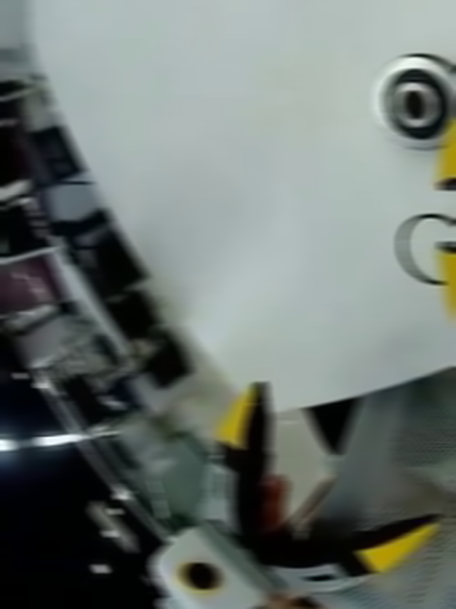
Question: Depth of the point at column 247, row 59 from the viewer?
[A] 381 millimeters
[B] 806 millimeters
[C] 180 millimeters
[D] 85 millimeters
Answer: C

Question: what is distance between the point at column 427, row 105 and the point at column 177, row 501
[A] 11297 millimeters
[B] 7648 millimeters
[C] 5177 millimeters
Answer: C

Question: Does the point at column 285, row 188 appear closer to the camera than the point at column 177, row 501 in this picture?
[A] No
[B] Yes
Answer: B

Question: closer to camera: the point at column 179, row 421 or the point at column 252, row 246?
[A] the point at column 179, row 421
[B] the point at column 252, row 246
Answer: B

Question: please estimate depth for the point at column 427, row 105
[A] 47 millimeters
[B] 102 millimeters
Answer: B

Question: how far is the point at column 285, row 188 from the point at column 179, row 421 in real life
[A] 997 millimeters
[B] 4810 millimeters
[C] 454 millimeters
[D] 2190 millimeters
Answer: B

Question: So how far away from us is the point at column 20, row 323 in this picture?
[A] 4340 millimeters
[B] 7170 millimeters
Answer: A

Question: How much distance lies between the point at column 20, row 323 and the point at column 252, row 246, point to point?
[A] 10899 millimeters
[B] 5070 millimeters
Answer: B

